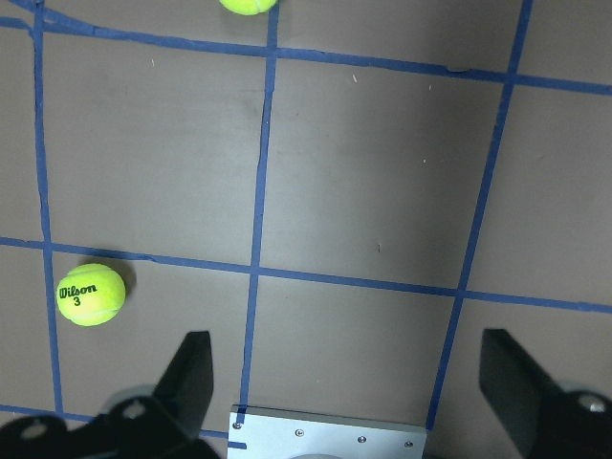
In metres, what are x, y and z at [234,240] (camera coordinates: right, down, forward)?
(-0.089, 0.014, 0.505)

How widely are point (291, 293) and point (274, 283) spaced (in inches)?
0.87

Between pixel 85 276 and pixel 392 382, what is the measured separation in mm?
376

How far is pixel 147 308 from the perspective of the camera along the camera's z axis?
0.534 metres

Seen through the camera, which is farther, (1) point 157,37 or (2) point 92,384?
(2) point 92,384

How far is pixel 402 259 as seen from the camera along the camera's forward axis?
507mm

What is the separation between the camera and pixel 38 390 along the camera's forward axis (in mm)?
574

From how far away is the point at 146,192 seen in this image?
49.1cm

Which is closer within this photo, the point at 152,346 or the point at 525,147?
the point at 525,147

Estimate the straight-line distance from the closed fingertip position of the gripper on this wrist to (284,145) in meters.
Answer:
0.339

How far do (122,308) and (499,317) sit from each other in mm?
447

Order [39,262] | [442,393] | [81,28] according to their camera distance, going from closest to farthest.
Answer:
[81,28] → [39,262] → [442,393]

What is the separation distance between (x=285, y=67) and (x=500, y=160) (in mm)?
243

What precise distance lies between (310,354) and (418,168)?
256 millimetres

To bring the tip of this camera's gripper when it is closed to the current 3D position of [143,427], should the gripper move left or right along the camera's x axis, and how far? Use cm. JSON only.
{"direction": "left", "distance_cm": 4.6}

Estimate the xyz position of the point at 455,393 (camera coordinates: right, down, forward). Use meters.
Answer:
(0.177, 0.207, 0.559)

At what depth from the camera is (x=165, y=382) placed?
111mm

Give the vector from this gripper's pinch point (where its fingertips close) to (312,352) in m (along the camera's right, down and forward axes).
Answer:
(-0.013, 0.113, 0.387)

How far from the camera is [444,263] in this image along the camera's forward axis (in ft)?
1.665

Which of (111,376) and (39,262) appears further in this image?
(111,376)

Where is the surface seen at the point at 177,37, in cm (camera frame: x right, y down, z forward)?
(-13.5, -18.8, 44.2)

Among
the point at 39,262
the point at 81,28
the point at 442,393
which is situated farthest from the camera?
the point at 442,393

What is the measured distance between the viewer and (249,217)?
0.496 metres

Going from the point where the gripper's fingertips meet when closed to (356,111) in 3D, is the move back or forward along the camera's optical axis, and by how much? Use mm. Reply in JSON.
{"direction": "forward", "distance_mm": 300}

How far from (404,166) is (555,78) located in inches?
6.70

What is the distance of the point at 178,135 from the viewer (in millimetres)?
471

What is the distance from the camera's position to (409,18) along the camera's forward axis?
432 millimetres
